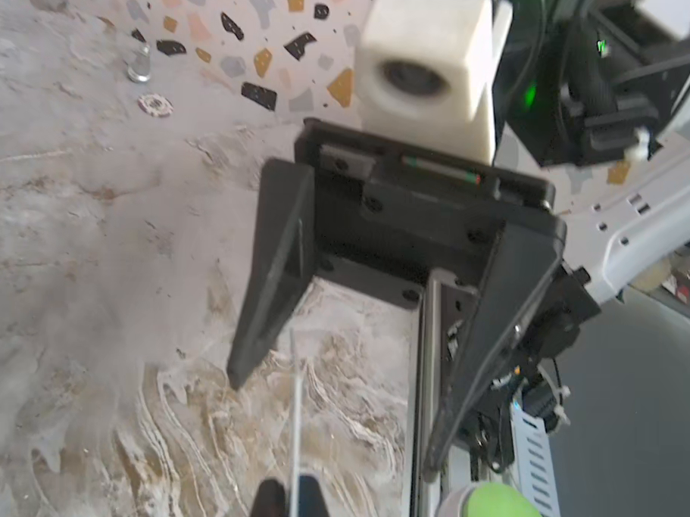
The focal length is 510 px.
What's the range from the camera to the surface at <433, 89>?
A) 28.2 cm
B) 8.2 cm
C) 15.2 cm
C
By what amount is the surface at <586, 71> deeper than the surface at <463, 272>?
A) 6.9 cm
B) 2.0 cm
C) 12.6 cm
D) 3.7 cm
D
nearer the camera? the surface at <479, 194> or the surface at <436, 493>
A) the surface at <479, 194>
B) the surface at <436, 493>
A
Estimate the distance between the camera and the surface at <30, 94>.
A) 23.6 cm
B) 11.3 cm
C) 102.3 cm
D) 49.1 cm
D
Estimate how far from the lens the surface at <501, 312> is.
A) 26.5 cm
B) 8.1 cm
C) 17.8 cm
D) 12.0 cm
C
